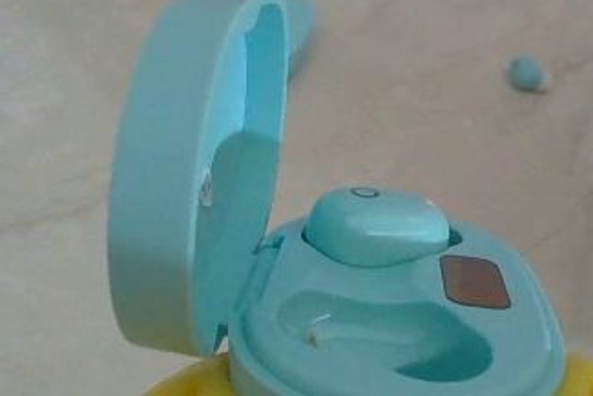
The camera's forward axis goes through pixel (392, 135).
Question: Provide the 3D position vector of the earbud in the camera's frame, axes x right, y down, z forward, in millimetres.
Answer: -4, 12, 98

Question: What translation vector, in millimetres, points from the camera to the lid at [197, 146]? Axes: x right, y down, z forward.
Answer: -17, 1, 63

